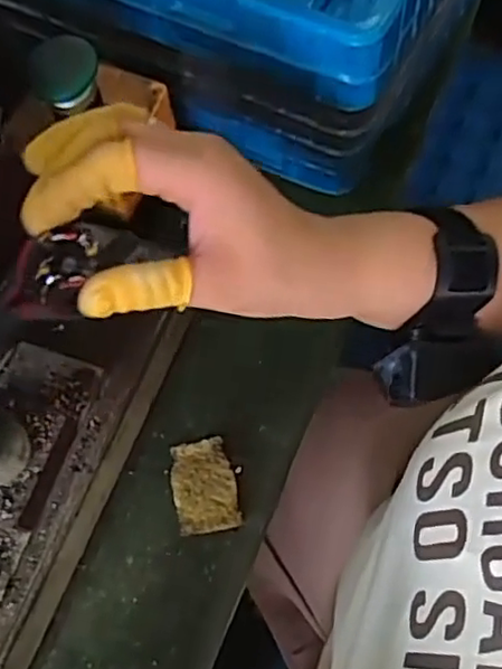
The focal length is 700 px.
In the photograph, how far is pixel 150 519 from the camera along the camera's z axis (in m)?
0.381

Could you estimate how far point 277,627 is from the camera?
61.5cm

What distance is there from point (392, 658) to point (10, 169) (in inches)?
13.23

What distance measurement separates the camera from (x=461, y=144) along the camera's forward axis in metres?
0.789

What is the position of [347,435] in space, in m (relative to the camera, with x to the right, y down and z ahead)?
(0.073, 0.084, 0.549)

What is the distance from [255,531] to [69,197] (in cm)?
19.6

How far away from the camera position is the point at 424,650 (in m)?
0.274

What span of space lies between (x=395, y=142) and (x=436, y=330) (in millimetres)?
157

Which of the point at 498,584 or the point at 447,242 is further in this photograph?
the point at 447,242

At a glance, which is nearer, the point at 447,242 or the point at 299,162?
the point at 447,242

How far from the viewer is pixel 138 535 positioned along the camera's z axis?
37.6 cm

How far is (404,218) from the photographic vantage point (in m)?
0.367

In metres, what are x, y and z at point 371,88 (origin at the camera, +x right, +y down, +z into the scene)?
(0.059, -0.117, 0.398)

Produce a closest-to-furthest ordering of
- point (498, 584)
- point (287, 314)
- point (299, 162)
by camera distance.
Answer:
1. point (498, 584)
2. point (287, 314)
3. point (299, 162)

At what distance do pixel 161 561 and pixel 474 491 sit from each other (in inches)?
6.89

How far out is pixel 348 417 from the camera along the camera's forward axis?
543mm

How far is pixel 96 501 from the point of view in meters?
0.358

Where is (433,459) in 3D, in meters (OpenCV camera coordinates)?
(0.081, 0.059, 0.317)

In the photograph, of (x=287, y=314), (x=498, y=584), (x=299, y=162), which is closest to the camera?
(x=498, y=584)

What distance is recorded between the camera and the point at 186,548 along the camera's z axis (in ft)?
1.228

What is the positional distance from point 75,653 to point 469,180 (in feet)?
2.037

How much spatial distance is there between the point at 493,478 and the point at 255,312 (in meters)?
0.128

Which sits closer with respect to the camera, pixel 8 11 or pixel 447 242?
pixel 447 242
